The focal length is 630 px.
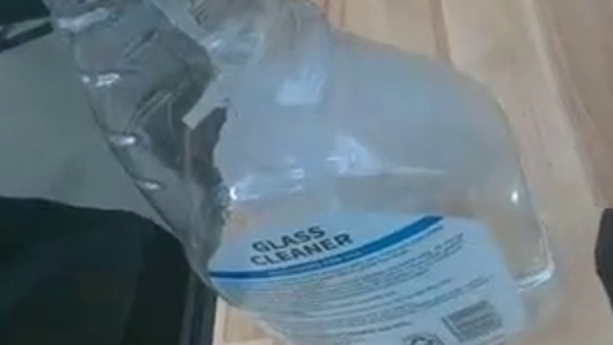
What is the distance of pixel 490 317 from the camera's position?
0.23 m

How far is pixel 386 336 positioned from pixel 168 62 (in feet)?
0.45

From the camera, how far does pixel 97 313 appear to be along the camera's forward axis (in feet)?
0.30

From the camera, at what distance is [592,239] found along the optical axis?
0.26 m

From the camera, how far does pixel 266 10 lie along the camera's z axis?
5.77 inches

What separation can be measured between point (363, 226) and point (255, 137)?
0.04m

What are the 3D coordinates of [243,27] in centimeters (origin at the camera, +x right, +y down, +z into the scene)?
(-1.5, -3.4, 14.3)

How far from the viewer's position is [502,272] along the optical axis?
21.6cm

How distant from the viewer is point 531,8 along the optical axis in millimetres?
336

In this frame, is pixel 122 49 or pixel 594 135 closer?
pixel 122 49

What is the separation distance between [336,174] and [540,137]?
164 millimetres

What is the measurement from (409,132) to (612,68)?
0.17 m

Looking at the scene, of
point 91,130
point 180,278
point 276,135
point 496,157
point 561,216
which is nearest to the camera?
point 276,135

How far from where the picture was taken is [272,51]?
0.15 m

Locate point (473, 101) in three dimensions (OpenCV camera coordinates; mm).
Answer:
(54, -23, 203)

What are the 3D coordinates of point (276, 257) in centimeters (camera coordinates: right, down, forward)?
(-0.9, 2.5, 18.7)

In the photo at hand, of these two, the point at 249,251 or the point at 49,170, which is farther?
the point at 49,170

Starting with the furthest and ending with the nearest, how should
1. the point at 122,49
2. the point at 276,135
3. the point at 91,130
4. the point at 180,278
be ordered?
the point at 91,130, the point at 180,278, the point at 276,135, the point at 122,49

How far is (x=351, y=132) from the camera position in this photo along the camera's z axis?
168 millimetres

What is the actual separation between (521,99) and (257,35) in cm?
20.2

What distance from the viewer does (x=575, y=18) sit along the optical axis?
12.57 inches

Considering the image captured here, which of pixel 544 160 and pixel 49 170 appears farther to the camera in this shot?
pixel 49 170

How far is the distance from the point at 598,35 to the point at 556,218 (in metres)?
0.10
